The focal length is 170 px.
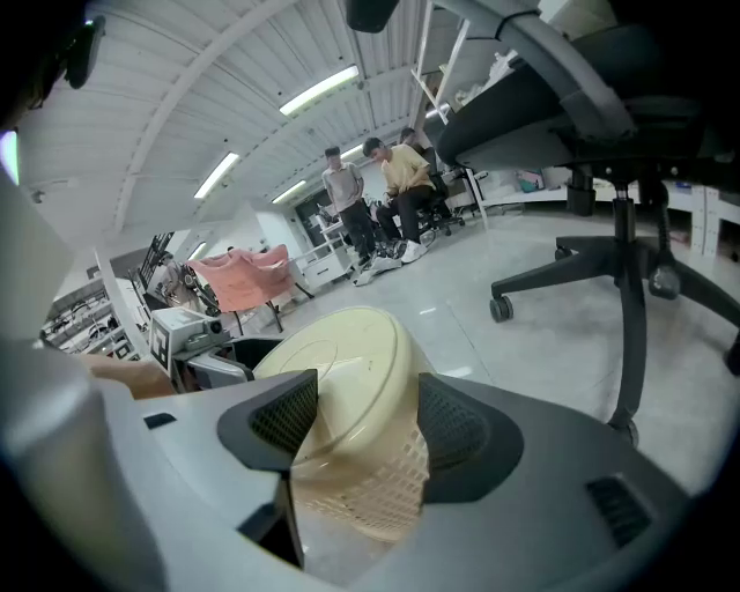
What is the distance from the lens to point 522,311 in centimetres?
38.3

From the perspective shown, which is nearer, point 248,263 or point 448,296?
point 448,296

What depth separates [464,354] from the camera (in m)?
0.378

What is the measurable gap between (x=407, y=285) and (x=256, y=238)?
17.080ft

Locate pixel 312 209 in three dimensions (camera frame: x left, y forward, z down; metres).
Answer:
(1.992, 6.072, -2.966)

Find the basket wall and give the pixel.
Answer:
(364, 415)

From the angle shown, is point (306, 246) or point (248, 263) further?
point (306, 246)

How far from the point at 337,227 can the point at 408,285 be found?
274.0 cm

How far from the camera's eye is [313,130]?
2.920 metres

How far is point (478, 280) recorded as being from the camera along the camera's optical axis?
0.649m

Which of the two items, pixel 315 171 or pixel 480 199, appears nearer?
pixel 480 199

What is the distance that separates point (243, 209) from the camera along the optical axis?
4.290 m

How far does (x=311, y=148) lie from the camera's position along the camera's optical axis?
142.43 inches

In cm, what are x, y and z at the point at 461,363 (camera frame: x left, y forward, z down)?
(-22.4, 35.8, 17.5)

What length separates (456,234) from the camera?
1.592 metres

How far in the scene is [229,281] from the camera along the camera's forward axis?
110.4cm

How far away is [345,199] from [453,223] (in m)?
1.444

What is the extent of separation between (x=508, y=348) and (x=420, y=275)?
719 mm
